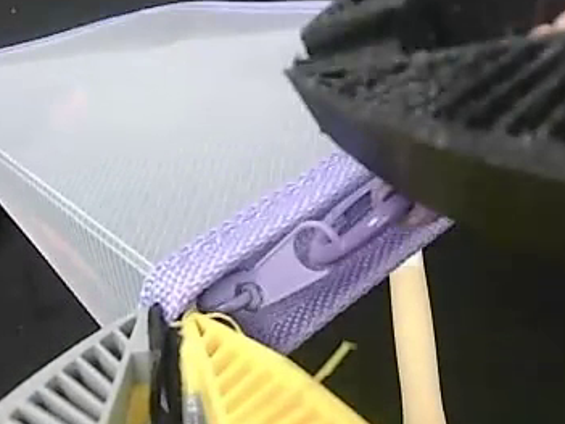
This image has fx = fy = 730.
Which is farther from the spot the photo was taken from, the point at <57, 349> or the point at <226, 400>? point at <57, 349>
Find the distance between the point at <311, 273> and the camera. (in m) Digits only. 0.145
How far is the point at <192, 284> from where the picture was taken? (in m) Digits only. 0.134
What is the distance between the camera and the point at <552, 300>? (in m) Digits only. 0.231
